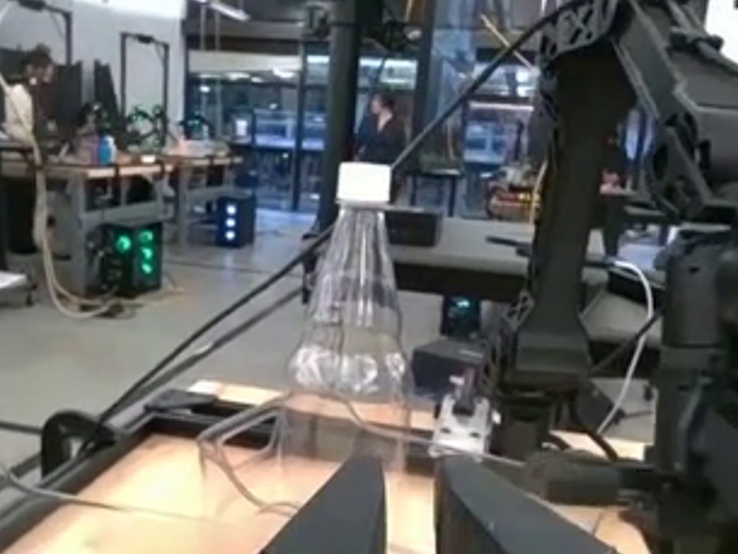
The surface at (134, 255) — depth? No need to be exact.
It's about 499cm away.

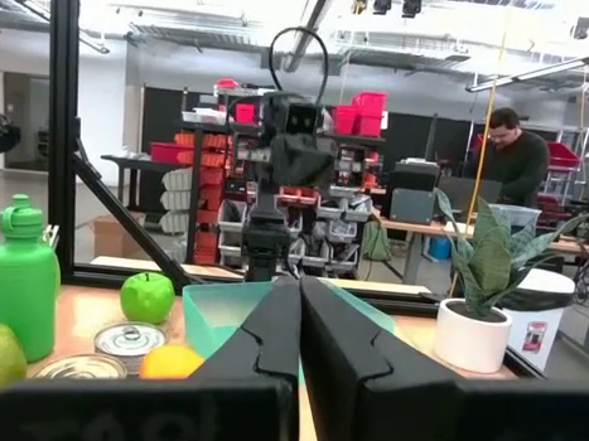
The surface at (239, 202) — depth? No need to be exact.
It's about 255cm away.

